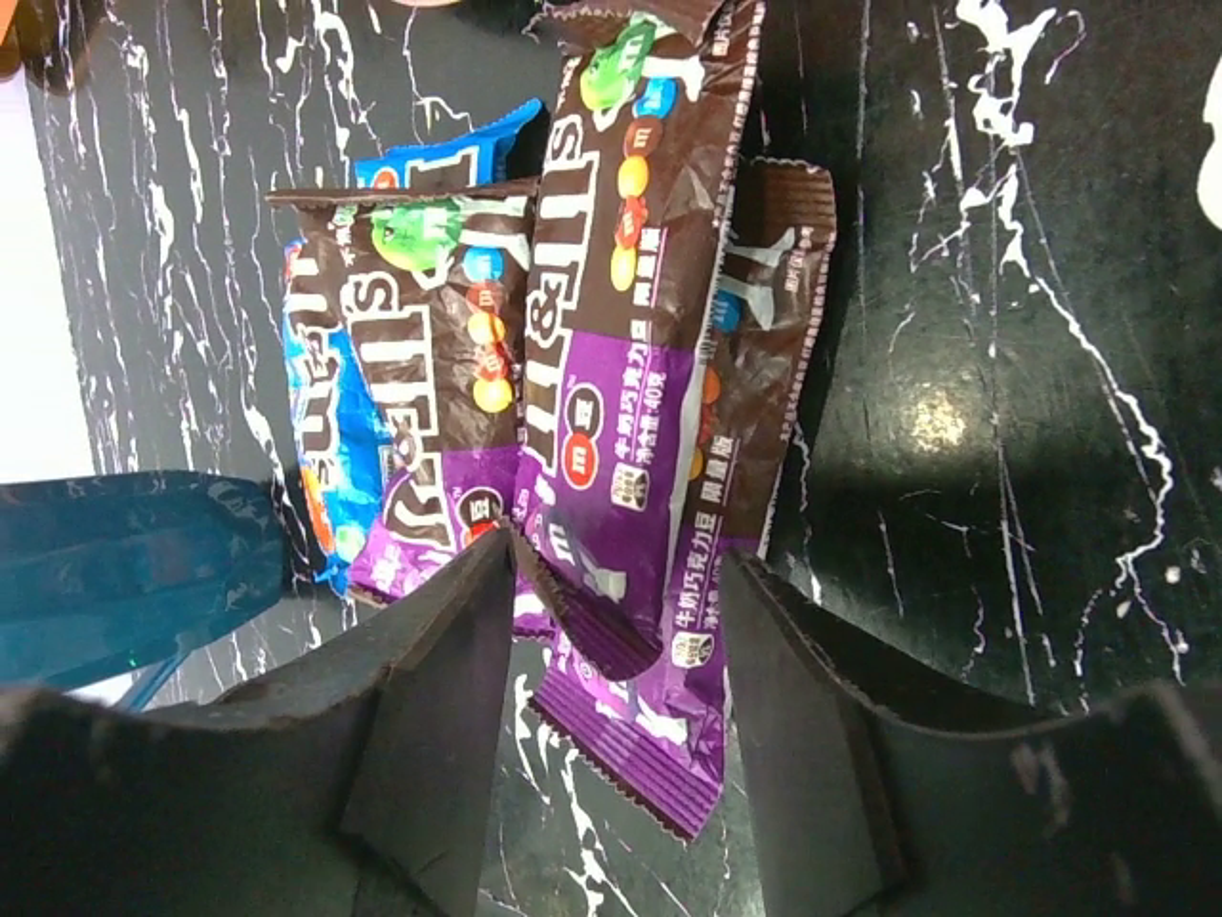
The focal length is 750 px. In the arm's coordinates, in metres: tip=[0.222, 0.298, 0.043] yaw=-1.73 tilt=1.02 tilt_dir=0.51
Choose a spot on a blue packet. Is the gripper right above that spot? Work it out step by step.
Blue packet: pixel (468, 161)
Where the gripper would land: (609, 564)
Offset right in the picture ~ -0.057 m
Offset up in the picture ~ 0.089 m
Picture right, in the arm's axes = (cos(yaw), sin(yaw)) = (cos(-1.73), sin(-1.73)) = (-0.159, -0.987)
Picture up, in the arm's axes = (-sin(yaw), cos(yaw)) = (0.987, -0.159)
Move = offset right * picture right + offset up * picture up = -0.057 * (-0.159, -0.987) + 0.089 * (0.987, -0.159) = (0.097, 0.042) m
Goal = tip + move = (0.222, 0.298) + (0.097, 0.042) = (0.319, 0.340) m
Length of the move = sqrt(0.097**2 + 0.042**2) = 0.106 m
Lined up (within 0.02 m)? 0.106 >= 0.02, so no
